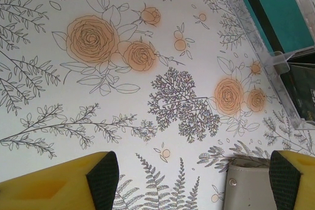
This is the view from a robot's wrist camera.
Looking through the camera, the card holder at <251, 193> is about 240 mm away.
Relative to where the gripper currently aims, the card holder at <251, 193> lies 61 mm to the right and 142 mm down.
